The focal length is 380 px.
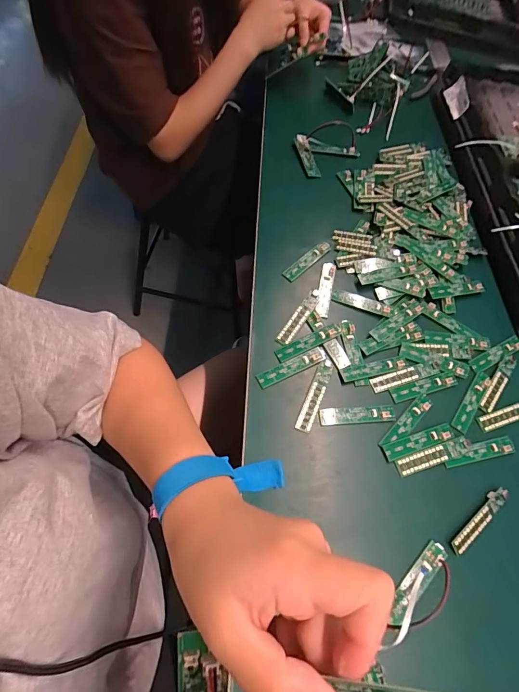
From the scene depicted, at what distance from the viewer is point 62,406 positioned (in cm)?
26.6

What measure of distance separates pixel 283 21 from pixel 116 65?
0.912 ft

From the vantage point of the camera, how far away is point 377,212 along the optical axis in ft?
1.775

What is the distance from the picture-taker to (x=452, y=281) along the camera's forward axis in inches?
19.91

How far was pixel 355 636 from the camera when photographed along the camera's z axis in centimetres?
13.7

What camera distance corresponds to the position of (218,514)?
0.627 feet

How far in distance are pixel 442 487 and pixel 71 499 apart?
345 mm

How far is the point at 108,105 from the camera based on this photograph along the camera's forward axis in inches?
23.35

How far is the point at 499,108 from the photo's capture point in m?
0.675

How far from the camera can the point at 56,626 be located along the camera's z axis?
0.748 feet

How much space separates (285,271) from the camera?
19.58 inches

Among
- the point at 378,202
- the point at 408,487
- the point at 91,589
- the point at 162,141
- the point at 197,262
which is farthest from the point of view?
the point at 197,262

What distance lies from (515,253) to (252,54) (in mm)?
508

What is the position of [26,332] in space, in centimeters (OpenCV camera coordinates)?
(-14.3, -0.8, 23.3)

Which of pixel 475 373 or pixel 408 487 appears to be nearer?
pixel 408 487

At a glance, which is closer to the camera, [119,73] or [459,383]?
[459,383]

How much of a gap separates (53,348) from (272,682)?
0.681ft

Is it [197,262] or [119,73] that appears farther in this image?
[197,262]

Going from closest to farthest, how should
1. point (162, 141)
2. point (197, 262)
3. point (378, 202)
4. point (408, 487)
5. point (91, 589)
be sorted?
point (91, 589) → point (408, 487) → point (378, 202) → point (162, 141) → point (197, 262)

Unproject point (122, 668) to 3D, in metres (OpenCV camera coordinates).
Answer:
(-0.116, 0.273, 0.321)

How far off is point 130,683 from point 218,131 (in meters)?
0.924

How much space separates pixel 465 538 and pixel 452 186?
505mm

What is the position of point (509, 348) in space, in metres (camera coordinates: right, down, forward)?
(0.310, 0.003, 0.471)
